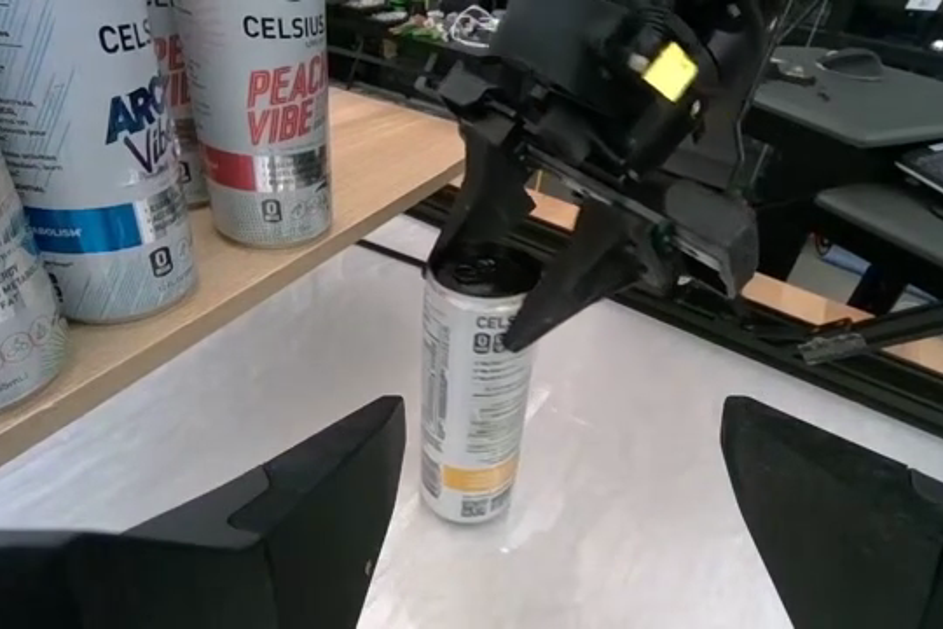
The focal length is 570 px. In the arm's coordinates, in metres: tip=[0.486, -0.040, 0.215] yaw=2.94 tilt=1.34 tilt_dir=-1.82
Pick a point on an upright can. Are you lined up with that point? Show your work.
Upright can: at (475, 402)
Where the gripper would land if it went straight down: below the image
Error right in the image ≈ -0.005 m
Error up in the image ≈ 0.126 m
Image right, in the arm's axes = (cos(yaw), sin(yaw)) = (cos(2.94), sin(2.94)) = (-0.980, 0.200)
Image up, in the arm's axes = (-sin(yaw), cos(yaw)) = (-0.200, -0.980)
Move = error right × image right + error up × image up = -0.005 × (-0.980, 0.200) + 0.126 × (-0.200, -0.980) = (-0.020, -0.124) m
Target = tip + move = (0.486, -0.040) + (-0.020, -0.124) = (0.466, -0.164) m
Distance to move = √((-0.020)² + (-0.124)²) = 0.126 m
Lined up (within 0.02 m)? 0.126 ≥ 0.02, so no
